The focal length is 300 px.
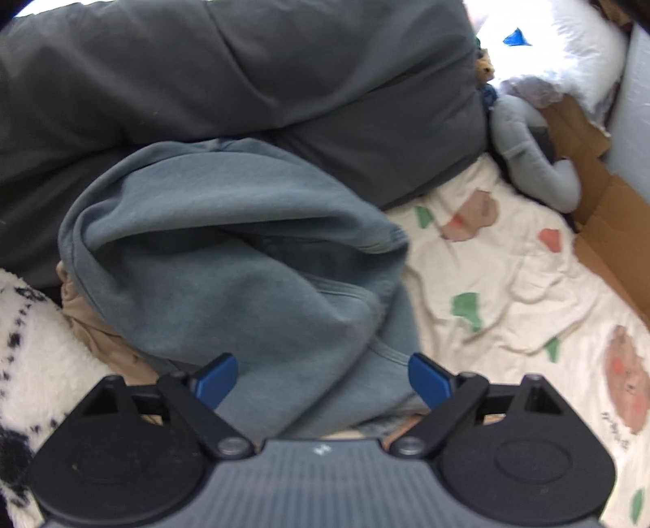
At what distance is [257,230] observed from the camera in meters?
0.269

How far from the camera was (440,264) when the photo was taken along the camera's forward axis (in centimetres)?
45.1

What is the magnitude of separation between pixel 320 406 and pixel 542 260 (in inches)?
18.54

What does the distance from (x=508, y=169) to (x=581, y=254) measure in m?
0.310

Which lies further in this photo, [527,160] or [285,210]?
[527,160]

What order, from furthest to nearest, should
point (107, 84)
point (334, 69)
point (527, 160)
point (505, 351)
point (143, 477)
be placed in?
point (527, 160) → point (505, 351) → point (334, 69) → point (107, 84) → point (143, 477)

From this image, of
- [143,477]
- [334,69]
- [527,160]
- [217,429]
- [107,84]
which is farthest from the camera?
[527,160]

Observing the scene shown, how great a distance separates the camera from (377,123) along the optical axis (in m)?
0.390

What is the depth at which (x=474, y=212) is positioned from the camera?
502 millimetres

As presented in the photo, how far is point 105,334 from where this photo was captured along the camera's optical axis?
0.766ft

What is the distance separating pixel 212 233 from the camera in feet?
0.813

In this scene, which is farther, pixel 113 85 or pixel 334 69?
pixel 334 69

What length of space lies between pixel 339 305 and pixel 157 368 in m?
0.194

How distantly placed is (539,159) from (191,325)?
63.9 centimetres

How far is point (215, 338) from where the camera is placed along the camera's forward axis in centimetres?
24.8

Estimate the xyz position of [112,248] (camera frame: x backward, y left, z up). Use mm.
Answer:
(-204, 179, 29)

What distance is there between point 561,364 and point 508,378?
121 mm

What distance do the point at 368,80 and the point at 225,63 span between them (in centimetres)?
19.5

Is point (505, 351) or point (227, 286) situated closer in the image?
point (227, 286)

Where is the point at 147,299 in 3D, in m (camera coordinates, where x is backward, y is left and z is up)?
(-0.224, 0.152, -0.014)

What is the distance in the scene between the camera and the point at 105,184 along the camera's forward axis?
0.658ft

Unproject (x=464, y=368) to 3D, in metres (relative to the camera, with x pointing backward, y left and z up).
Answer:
(-0.356, -0.184, -0.114)

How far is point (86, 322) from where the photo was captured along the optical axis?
8.69 inches
